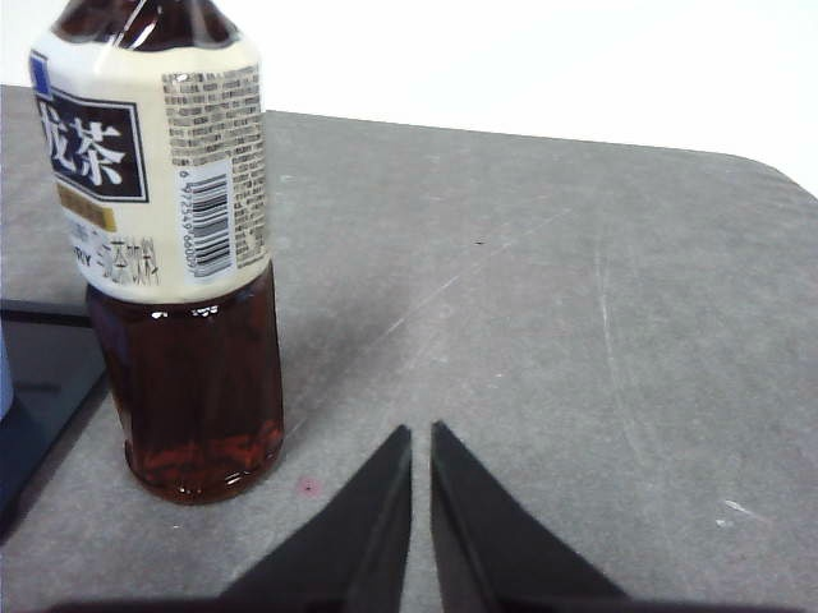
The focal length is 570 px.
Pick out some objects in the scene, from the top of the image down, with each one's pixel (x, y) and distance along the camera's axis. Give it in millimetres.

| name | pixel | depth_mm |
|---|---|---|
| brown tea bottle | [150, 113] | 149 |
| black tray | [55, 358] | 291 |
| light blue object | [7, 392] | 255 |

